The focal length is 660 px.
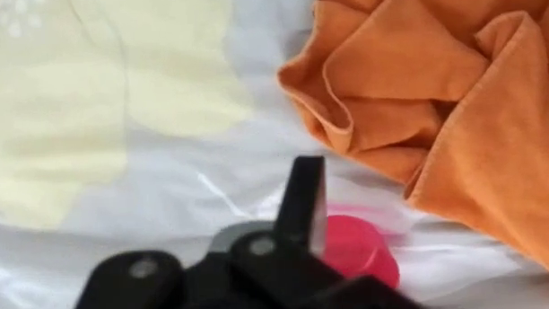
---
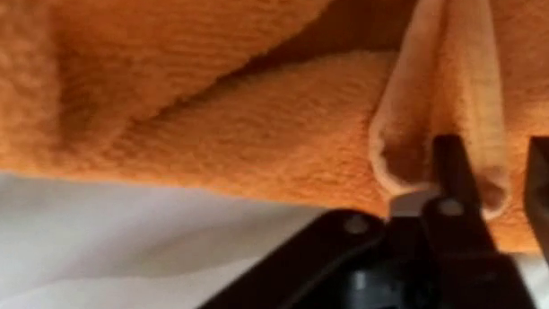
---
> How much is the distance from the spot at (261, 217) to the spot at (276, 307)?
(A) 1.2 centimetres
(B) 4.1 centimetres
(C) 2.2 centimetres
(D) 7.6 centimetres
(D) 7.6 centimetres
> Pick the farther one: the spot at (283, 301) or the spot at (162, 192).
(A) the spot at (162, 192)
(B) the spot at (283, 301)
(A) the spot at (162, 192)
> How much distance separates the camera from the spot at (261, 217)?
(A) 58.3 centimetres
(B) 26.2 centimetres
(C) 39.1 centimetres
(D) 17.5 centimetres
(D) 17.5 centimetres
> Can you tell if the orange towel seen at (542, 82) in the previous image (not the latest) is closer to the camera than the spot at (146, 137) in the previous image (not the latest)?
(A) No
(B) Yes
(B) Yes
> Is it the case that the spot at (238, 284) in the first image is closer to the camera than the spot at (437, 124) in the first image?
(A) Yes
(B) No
(A) Yes
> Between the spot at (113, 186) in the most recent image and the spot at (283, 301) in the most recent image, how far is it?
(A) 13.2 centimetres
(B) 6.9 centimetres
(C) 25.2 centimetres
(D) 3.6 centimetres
(B) 6.9 centimetres
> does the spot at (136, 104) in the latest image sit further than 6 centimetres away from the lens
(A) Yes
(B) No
(A) Yes
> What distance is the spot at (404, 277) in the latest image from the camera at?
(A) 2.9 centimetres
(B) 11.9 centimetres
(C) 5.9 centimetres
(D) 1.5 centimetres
(B) 11.9 centimetres
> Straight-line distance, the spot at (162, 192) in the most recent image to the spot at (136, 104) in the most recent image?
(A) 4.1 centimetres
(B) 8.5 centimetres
(A) 4.1 centimetres
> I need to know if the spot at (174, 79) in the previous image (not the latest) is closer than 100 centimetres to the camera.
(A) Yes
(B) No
(A) Yes
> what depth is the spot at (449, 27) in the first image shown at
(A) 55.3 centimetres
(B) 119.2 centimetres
(A) 55.3 centimetres
